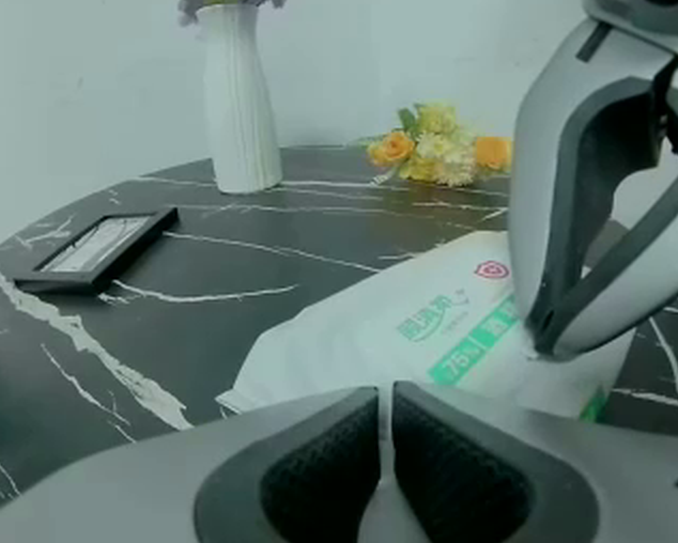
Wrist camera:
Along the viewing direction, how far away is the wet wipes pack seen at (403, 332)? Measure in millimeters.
around 125 mm
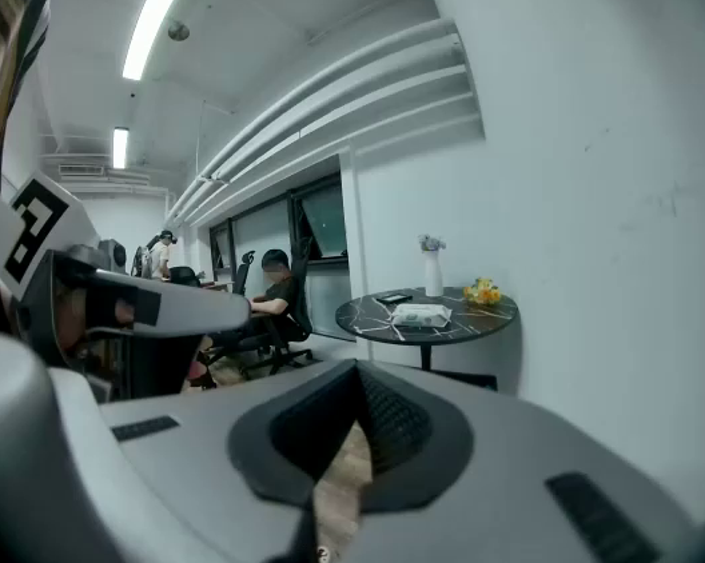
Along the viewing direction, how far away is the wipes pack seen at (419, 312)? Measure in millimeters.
around 632 mm
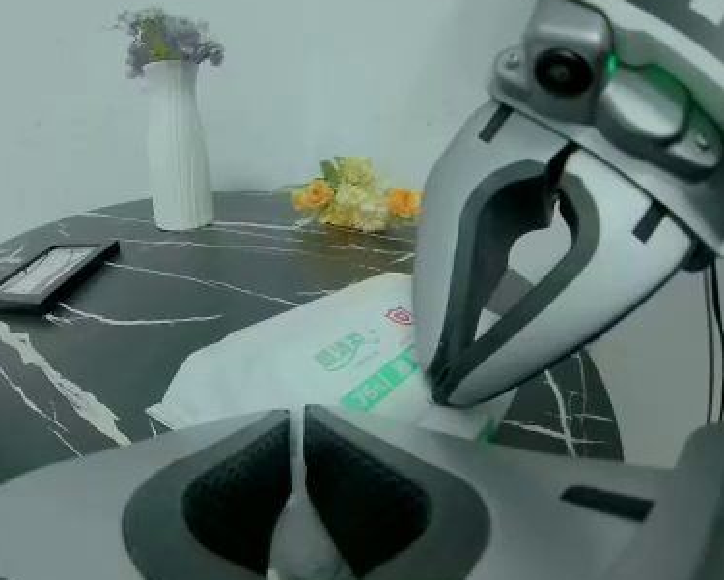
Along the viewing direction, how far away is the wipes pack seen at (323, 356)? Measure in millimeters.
around 127 mm
